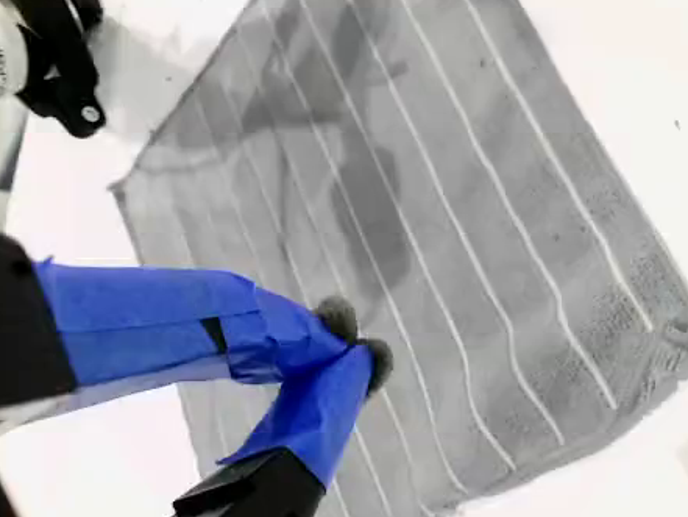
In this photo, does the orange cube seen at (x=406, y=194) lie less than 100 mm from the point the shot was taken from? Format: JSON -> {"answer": null}
